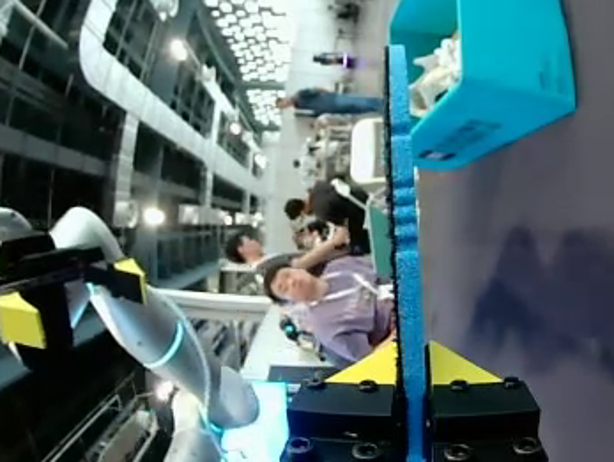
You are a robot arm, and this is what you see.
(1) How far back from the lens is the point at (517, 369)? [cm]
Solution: approx. 40.8 cm
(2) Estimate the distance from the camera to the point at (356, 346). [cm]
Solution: approx. 159.4 cm
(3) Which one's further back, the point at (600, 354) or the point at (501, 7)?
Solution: the point at (501, 7)
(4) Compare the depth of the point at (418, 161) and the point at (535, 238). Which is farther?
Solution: the point at (418, 161)
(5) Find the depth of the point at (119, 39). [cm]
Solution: approx. 492.9 cm
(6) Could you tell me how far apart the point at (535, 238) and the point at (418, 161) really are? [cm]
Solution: approx. 26.4 cm
